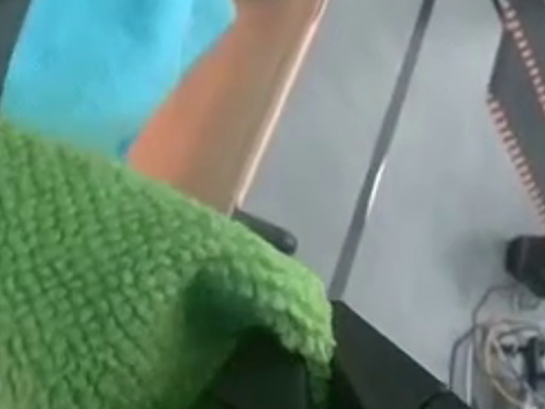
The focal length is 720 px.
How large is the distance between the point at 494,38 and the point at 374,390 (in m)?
3.35

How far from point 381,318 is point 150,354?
2300 mm

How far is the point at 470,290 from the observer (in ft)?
9.64

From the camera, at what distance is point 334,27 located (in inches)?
84.97

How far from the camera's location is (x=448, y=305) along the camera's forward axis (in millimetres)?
2761

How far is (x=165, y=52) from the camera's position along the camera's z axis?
1.118 ft

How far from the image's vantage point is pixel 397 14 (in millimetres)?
2474

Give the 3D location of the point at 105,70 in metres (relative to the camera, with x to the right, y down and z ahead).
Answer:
(-0.074, -0.060, 0.314)

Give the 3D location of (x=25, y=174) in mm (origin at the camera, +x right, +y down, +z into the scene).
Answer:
(-36, -4, 101)

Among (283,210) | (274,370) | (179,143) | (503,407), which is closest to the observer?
(274,370)

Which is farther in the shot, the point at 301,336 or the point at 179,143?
the point at 179,143

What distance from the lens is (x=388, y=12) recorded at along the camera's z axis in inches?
95.72

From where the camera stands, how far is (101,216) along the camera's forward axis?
3.94 inches

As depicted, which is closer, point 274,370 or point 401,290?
point 274,370

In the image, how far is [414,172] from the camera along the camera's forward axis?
100.86 inches

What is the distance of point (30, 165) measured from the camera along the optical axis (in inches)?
4.00

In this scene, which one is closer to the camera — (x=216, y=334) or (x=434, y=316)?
(x=216, y=334)

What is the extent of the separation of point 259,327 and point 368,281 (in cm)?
222.2

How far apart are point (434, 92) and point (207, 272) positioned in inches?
106.55

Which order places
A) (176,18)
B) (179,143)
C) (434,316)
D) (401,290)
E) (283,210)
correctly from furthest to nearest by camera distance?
1. (434,316)
2. (401,290)
3. (283,210)
4. (179,143)
5. (176,18)

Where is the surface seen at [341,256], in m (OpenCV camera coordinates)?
(0.200, 0.155, 2.162)

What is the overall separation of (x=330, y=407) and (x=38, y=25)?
0.26 metres

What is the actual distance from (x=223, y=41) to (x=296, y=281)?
0.33 m
